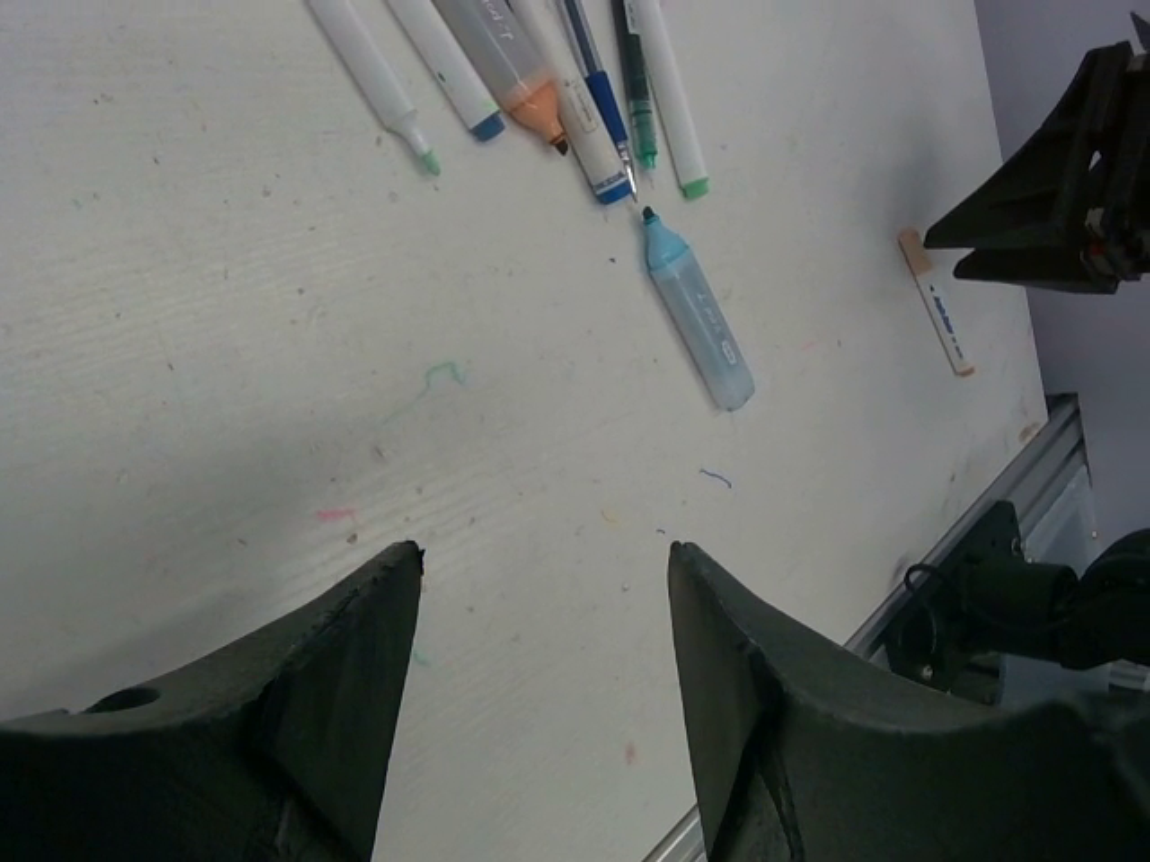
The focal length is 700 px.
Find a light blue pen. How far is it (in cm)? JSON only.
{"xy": [676, 273], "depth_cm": 30.8}
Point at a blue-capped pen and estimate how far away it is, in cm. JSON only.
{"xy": [597, 76], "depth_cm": 28.8}
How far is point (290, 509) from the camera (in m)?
0.215
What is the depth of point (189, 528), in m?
0.197
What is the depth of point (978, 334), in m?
0.537
